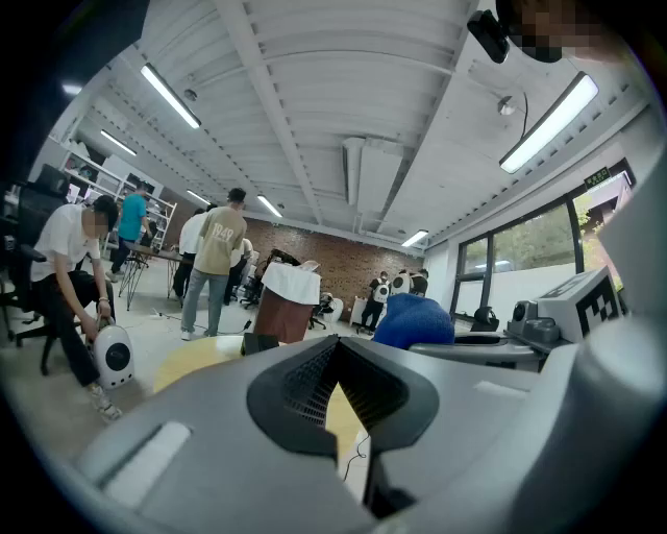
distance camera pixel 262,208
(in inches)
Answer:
Roughly 196 in
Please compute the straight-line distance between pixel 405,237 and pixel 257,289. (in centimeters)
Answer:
Roughly 404 cm
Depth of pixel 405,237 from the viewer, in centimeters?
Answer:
Roughly 425 cm
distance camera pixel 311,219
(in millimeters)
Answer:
Roughly 4986 mm
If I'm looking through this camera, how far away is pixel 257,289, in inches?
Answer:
Roughly 123 in
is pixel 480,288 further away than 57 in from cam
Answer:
Yep
